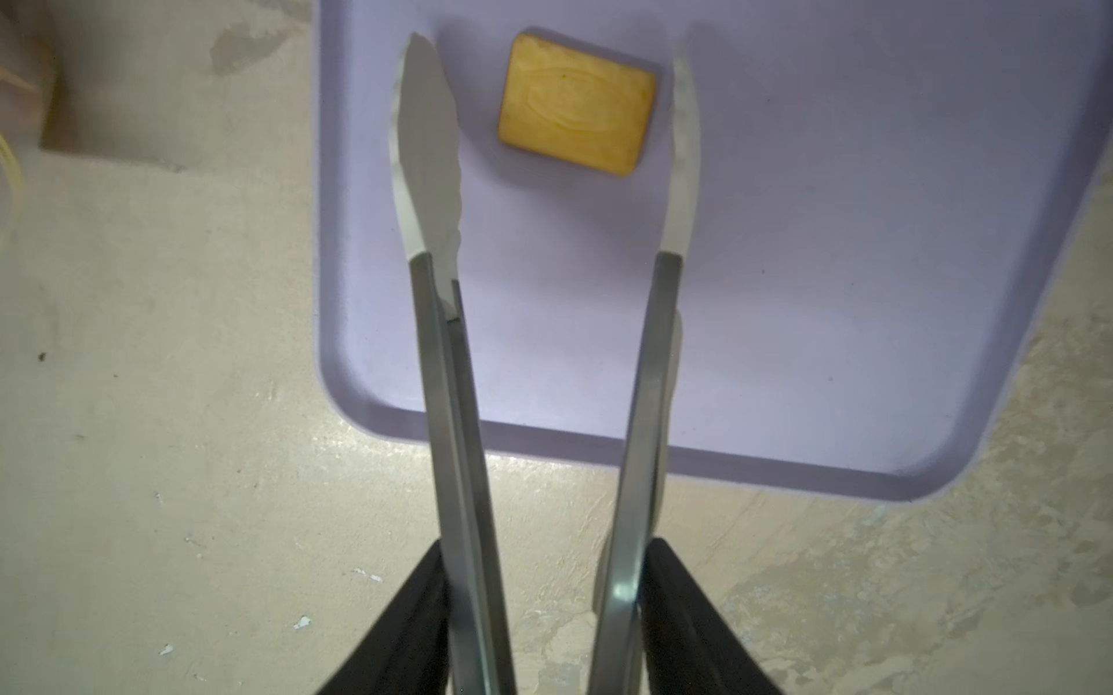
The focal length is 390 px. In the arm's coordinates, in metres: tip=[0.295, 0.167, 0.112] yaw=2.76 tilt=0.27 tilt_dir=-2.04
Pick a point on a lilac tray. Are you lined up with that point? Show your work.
Lilac tray: pixel (906, 126)
Spot straight below the gripper: (549, 412)
Offset right in the image ≈ 0.152 m
Offset up in the image ≈ 0.120 m
Image right, in the arm's axes = (cos(yaw), sin(yaw)) = (cos(2.76), sin(2.76)) = (-0.928, 0.372)
Image up, in the arm's axes = (-sin(yaw), cos(yaw)) = (-0.372, -0.928)
Move = offset right × image right + offset up × image up = 0.152 × (-0.928, 0.372) + 0.120 × (-0.372, -0.928) = (-0.186, -0.055) m
Target = tip + move = (0.295, 0.167) + (-0.186, -0.055) = (0.109, 0.112) m
Length of the move = √((-0.186)² + (-0.055)²) = 0.194 m
Lined up (within 0.02 m)? 0.194 ≥ 0.02, so no
